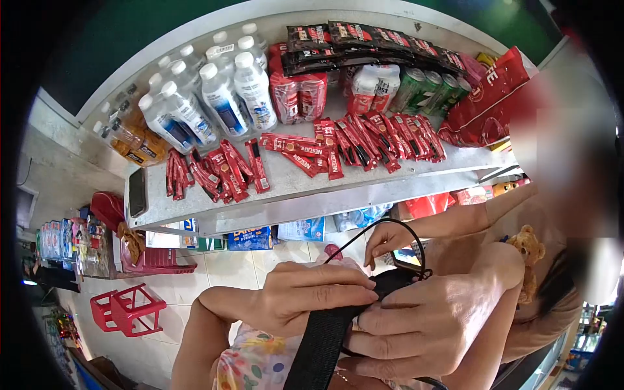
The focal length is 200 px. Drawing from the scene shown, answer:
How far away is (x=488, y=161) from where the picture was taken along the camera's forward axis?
1.596 feet

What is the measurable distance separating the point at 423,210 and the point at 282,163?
0.880 m

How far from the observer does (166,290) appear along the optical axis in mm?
1277

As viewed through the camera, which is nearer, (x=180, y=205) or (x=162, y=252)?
(x=180, y=205)

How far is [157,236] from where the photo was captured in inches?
25.89

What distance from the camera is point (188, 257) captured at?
1275 millimetres

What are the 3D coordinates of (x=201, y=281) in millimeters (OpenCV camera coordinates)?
(-967, 578, 1308)

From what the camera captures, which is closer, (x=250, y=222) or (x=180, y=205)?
(x=180, y=205)

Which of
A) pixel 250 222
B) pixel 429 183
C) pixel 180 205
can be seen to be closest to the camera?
pixel 180 205

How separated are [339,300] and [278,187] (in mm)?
340

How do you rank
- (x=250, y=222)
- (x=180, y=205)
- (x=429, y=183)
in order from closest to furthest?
(x=180, y=205) < (x=250, y=222) < (x=429, y=183)

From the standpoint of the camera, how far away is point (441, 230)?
1.337ft

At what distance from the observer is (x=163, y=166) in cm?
42.0

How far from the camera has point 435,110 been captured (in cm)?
47.2

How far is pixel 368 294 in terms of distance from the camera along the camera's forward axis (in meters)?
0.134

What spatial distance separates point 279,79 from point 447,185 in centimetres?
95.5

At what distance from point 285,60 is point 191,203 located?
38.9 cm

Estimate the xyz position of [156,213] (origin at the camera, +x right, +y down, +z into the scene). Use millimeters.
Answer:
(-439, 13, 393)

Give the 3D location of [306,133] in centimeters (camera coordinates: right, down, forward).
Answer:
(-4.0, -18.5, 46.7)

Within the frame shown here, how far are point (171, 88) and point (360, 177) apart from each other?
439mm

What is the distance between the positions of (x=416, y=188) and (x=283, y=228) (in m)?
0.766

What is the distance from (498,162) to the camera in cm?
49.5
